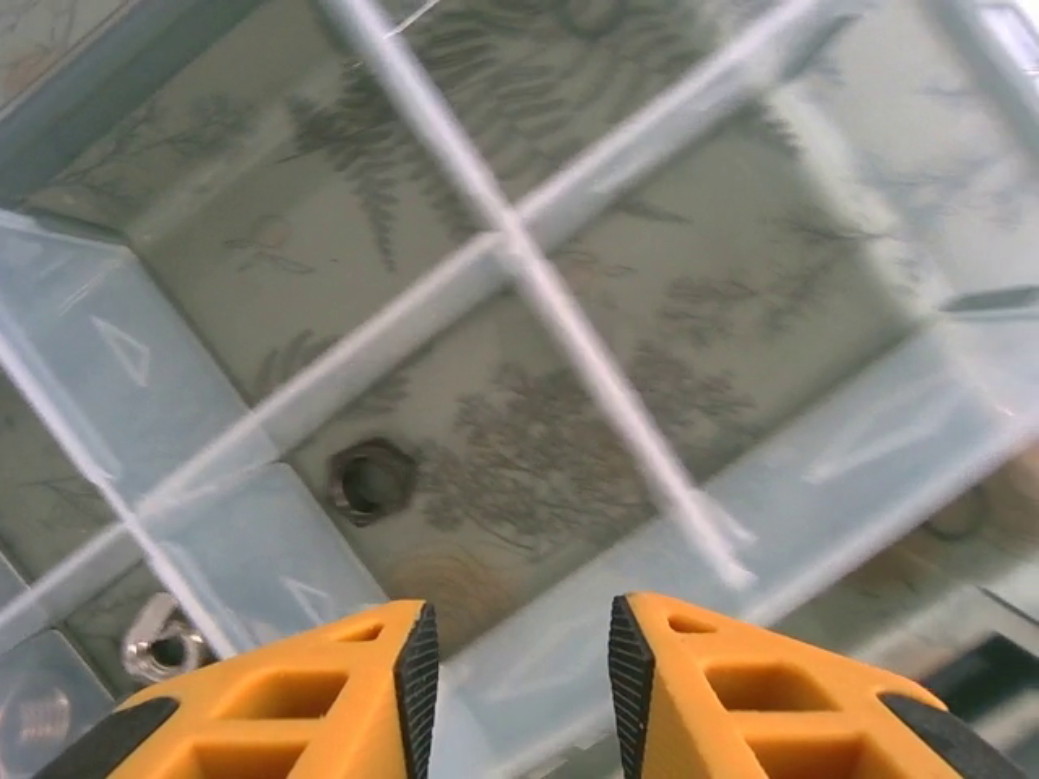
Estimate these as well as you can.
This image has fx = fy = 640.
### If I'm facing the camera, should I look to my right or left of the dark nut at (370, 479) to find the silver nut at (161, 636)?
Right.

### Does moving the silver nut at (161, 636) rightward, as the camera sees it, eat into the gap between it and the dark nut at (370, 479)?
Yes.

